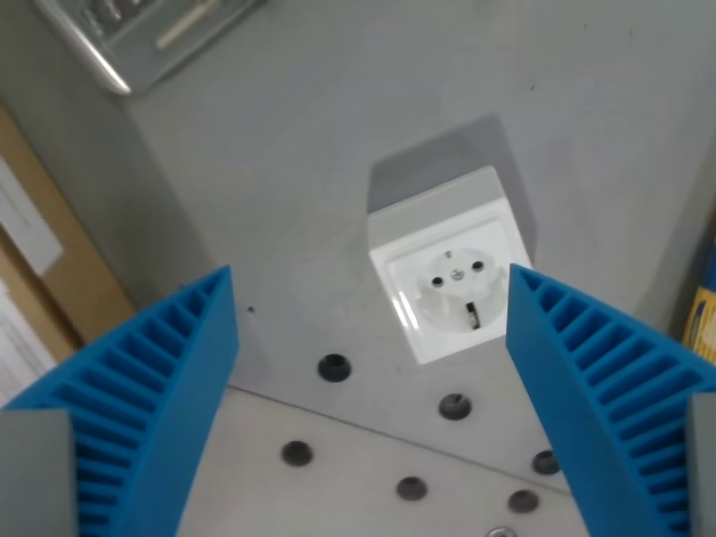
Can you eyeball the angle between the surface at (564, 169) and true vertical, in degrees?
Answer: 90
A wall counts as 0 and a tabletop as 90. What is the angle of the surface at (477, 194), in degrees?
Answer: 1
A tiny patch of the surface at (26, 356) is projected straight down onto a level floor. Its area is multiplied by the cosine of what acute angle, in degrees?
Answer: 2
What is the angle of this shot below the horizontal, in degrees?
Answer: 66
